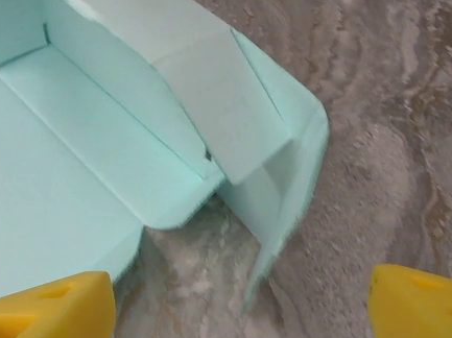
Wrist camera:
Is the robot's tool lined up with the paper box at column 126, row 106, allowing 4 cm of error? No.
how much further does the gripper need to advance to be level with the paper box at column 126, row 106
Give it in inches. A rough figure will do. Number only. 6
